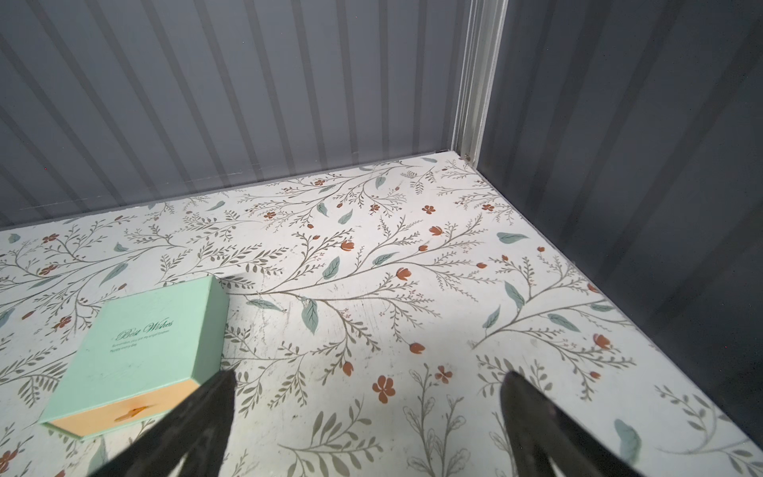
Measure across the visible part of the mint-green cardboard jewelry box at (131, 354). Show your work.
Physical span ~ 10.0 cm
Opposite edges: (113, 299), (152, 416)
Span in the image = sqrt((152 - 113)**2 + (416 - 299)**2) = 123 px
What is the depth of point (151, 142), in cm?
40.0
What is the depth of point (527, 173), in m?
0.38
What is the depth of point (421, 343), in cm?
22.2
